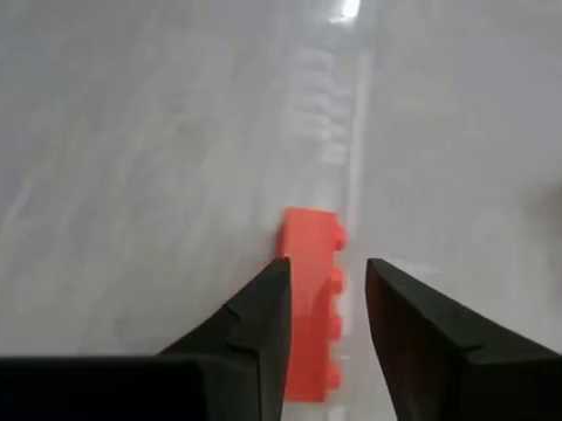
Point (443, 377) has a depth from the camera of sixty-three millimetres.
The camera is separated from point (497, 271) by one hundred seventy-seven millimetres.
The depth of the orange block at (312, 234) is one hundred thirty-six millimetres.
